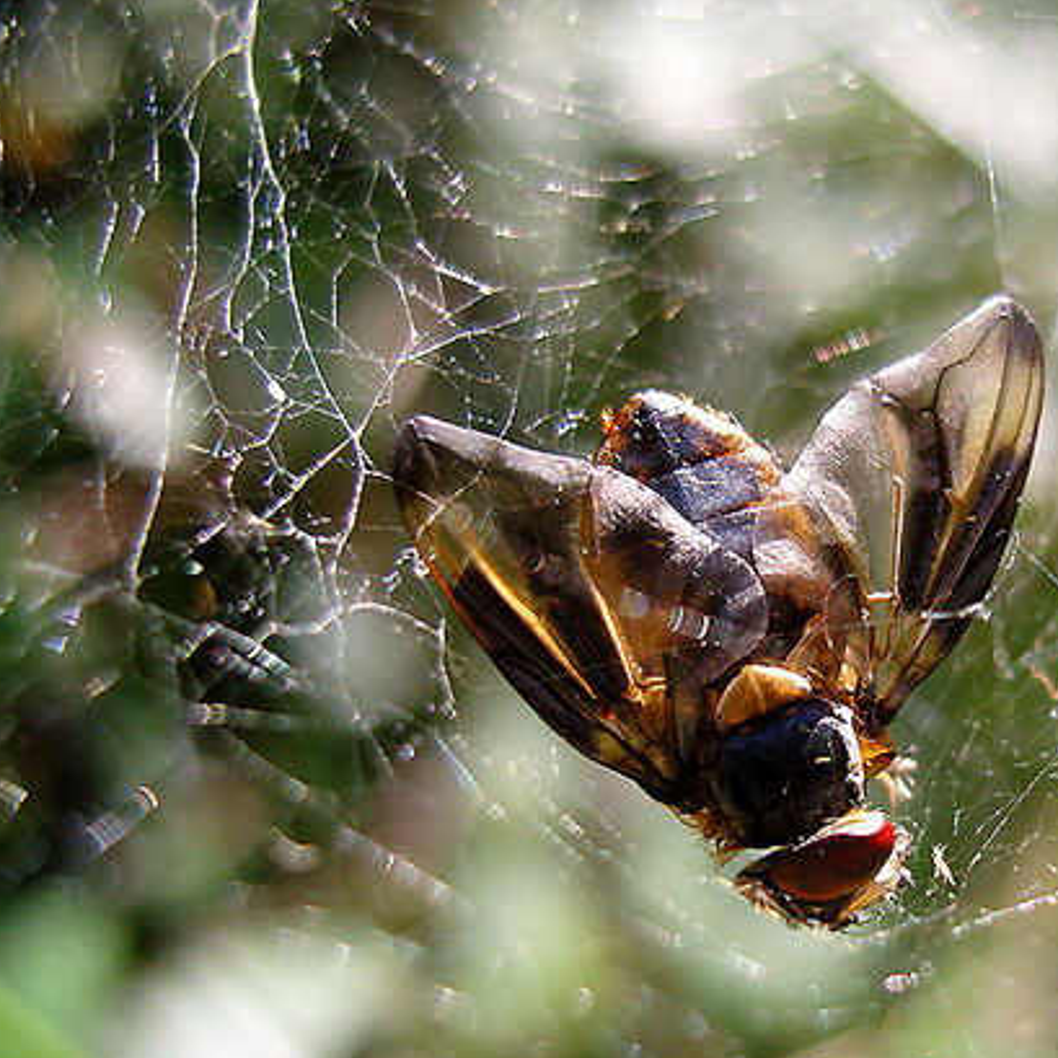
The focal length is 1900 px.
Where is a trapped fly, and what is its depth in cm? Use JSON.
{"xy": [743, 593], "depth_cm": 3.9}
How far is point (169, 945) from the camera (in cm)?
5.1
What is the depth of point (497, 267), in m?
0.05
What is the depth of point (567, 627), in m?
0.04
